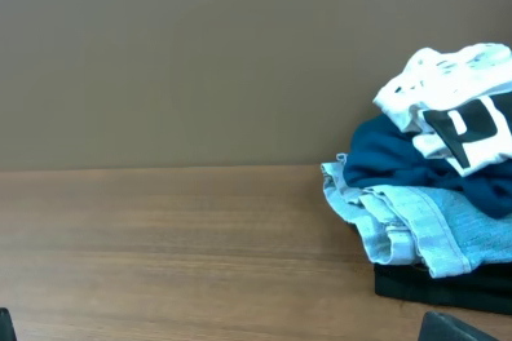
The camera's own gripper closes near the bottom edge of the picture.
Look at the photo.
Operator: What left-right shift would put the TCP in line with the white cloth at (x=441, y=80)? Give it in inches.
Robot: 9 to the right
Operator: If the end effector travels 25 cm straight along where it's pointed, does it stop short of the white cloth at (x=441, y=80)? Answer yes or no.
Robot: yes
